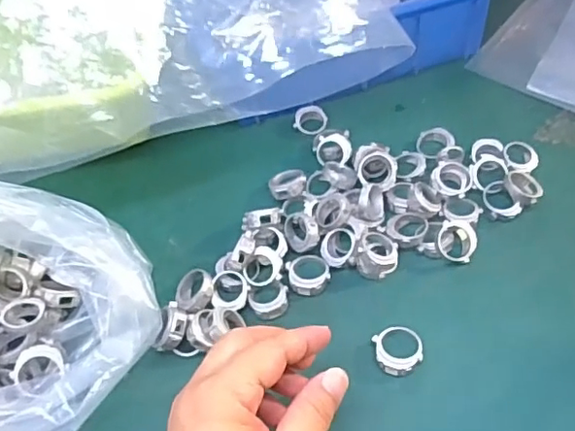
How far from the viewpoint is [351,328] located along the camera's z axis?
0.344 meters

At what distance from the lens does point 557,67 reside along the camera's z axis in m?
0.443

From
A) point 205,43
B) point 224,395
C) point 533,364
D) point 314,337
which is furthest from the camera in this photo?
point 205,43

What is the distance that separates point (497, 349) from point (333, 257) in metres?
0.117

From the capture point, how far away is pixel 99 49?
0.421 meters

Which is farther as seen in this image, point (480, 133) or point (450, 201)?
point (480, 133)

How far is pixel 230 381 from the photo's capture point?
9.65 inches

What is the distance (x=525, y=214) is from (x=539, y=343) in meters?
0.095

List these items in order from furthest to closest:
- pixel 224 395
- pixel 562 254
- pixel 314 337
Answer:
pixel 562 254
pixel 314 337
pixel 224 395

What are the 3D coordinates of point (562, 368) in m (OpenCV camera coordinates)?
(0.161, 0.090, 0.314)

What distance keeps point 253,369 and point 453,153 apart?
0.769ft

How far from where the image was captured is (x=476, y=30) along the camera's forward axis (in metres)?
0.452

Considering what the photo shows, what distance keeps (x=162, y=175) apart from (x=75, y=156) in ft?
0.280

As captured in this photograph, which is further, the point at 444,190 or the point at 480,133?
the point at 480,133

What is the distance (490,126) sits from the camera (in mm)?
427

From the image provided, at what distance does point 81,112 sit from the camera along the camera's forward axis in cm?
37.7

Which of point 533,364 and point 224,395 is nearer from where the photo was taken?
point 224,395

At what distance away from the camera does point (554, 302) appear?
33.9 centimetres

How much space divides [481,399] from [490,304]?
0.064 metres

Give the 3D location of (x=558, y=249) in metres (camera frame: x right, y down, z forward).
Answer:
(0.180, 0.023, 0.358)

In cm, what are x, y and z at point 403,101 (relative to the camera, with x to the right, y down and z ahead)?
(9.5, -9.4, 45.3)

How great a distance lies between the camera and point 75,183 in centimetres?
41.0

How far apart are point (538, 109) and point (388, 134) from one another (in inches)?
4.73
